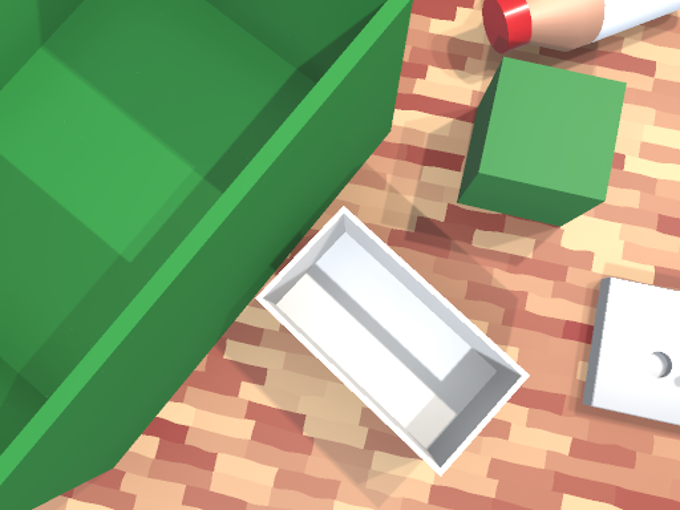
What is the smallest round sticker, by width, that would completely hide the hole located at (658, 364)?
Approximately 13 mm.
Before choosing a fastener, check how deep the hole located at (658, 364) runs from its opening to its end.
Approximately 4 mm.
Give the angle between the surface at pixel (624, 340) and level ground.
Approximately 0°.
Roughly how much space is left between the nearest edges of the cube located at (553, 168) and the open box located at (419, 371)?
Approximately 51 mm.
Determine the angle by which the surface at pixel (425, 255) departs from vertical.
Approximately 90°.
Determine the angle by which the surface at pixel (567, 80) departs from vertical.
Approximately 90°.
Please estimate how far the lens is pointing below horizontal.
Approximately 81°.
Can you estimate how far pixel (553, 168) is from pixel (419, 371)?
Approximately 121 mm.
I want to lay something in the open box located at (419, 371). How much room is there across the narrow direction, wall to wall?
Approximately 54 mm.
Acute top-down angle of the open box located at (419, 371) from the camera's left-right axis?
Approximately 43°.
